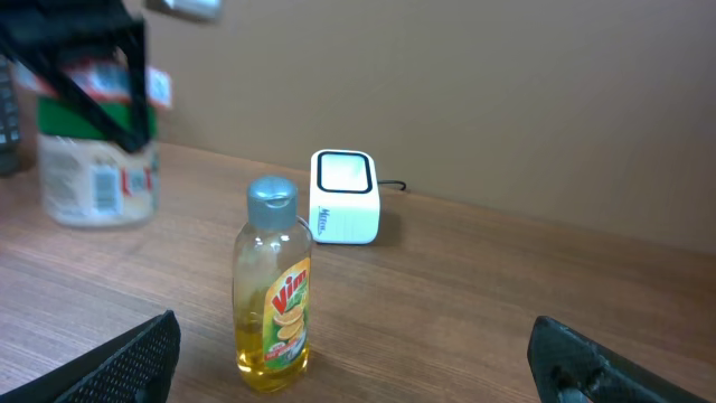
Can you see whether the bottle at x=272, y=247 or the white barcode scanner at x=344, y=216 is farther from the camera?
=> The white barcode scanner
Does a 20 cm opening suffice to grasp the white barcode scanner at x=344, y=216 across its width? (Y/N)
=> Y
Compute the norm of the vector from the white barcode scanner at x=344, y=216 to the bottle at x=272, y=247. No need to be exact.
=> 23 cm
